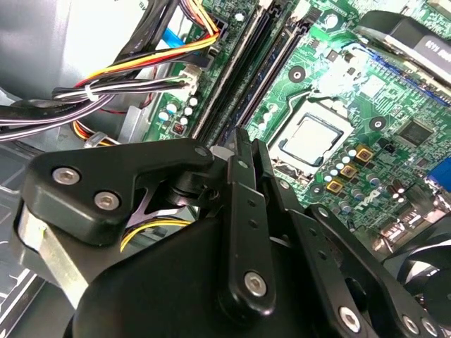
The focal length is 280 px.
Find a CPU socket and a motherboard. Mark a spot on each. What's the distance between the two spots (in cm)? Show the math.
CPU socket: at (313, 133), depth: about 21.8 cm
Motherboard: at (347, 100), depth: about 20.7 cm
Difference in the image plane: about 3.2 cm
Depth difference = 21.8 - 20.7 = 1.1 cm
Distance = sqrt(difference in the image plane^2 + depth difference^2) = sqrt(3.2^2 + 1.1^2) = 3.4 cm
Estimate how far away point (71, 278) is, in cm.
6.8
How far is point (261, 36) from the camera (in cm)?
18.2
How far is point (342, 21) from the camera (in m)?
0.179
